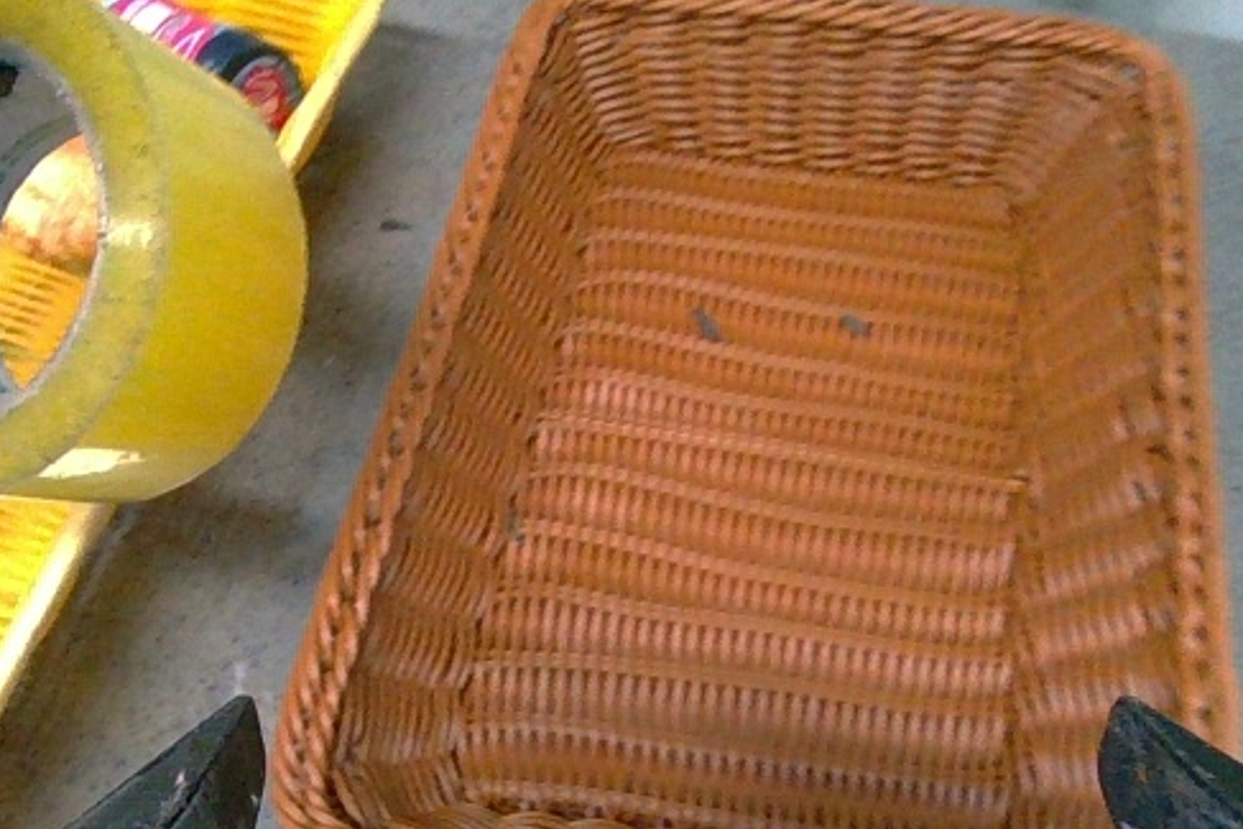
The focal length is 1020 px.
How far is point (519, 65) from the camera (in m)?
0.372
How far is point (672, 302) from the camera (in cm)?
38.6
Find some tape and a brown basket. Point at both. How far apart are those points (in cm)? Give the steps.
Tape: pixel (144, 256), depth ≈ 18.8 cm
Brown basket: pixel (782, 460), depth ≈ 35.4 cm
Gap in the image plane ≈ 15.5 cm
Depth gap = 35.4 - 18.8 = 16.6 cm
Straight-line distance = √(gap in the image plane² + depth gap²) = √(15.5² + 16.6²) = 22.7 cm
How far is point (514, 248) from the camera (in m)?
0.359
